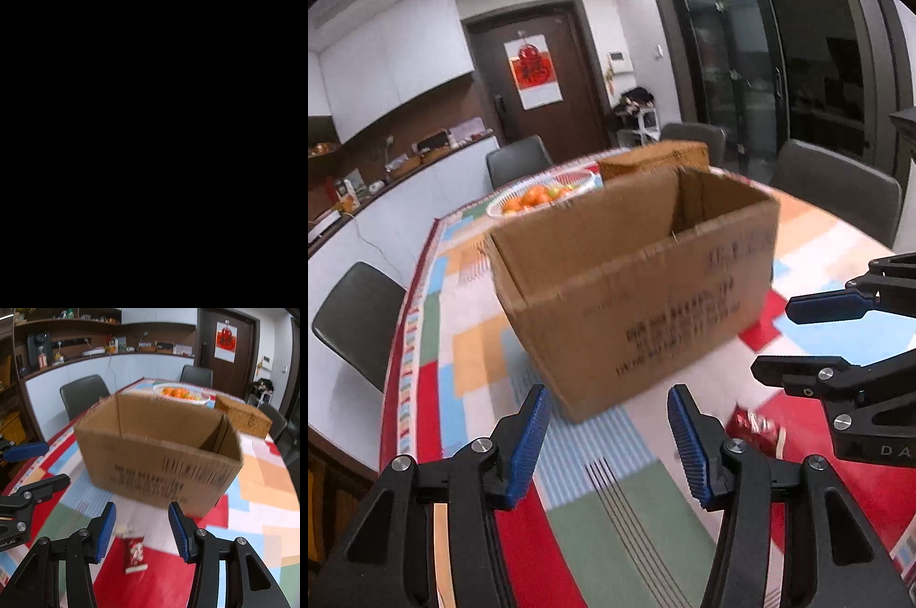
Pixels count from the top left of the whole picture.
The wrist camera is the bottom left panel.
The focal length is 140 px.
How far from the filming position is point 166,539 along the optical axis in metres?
0.214

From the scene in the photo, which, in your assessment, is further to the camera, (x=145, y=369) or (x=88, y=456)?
(x=145, y=369)

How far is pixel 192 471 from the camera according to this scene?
0.544 ft

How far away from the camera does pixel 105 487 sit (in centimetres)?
26.7

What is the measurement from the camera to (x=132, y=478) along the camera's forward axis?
0.701 feet

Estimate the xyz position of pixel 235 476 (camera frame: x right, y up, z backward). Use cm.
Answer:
(10.3, -2.0, -14.7)

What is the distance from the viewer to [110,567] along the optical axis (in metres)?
0.170

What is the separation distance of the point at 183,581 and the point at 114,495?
0.688 ft

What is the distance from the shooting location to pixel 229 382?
6.160ft

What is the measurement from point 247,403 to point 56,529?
262.5cm

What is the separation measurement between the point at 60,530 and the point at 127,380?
2044 mm

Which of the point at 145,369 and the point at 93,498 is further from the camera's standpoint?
the point at 145,369

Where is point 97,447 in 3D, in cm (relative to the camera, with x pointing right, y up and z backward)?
(-7.4, 1.5, -19.1)

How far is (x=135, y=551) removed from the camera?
0.186m

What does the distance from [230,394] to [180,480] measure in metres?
2.555

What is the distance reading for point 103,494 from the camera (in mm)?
274

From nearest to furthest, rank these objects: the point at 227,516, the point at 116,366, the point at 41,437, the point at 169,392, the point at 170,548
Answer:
the point at 170,548
the point at 227,516
the point at 169,392
the point at 41,437
the point at 116,366
